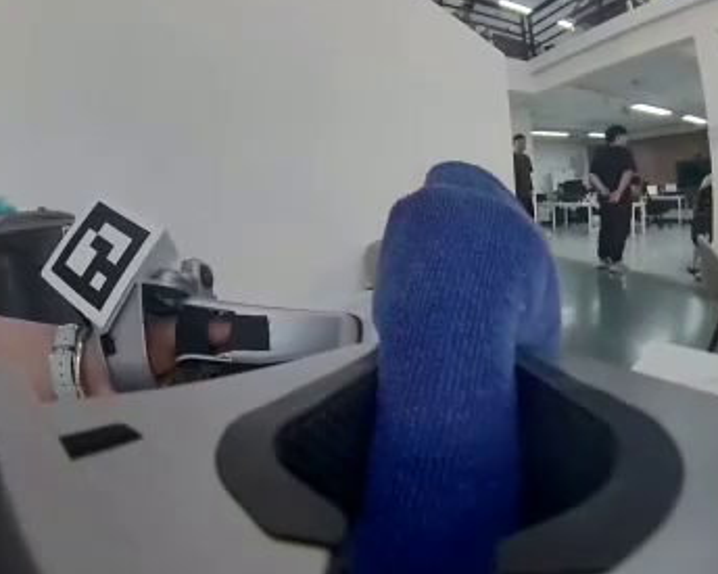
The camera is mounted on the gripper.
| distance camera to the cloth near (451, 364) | 0.09 meters. |
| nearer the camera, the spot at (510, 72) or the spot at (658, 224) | The spot at (510, 72). |
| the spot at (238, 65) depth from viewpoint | 1.33 meters. |
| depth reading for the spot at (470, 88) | 1.64 meters. |
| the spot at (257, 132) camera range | 1.46 meters. |
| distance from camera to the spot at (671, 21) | 1.20 meters. |
